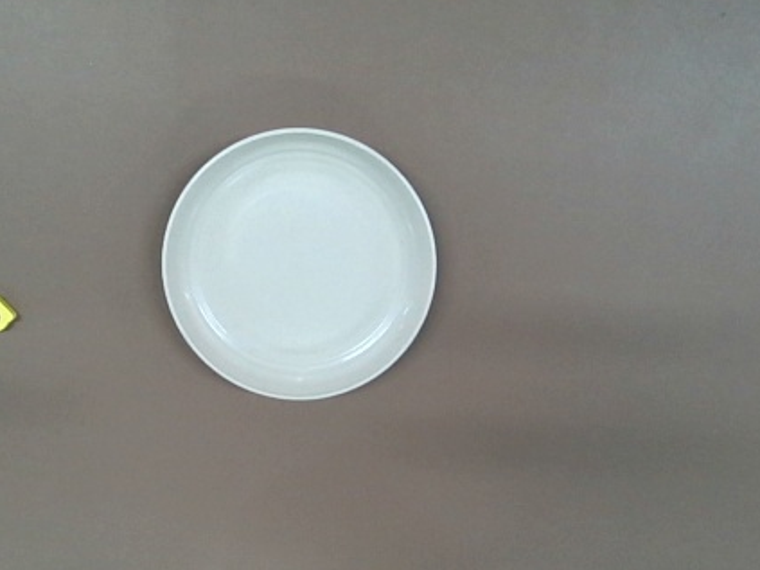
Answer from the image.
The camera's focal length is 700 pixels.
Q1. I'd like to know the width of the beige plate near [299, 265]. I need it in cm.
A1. About 19.9 centimetres.

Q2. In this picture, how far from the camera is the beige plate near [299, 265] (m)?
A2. About 0.524 metres.

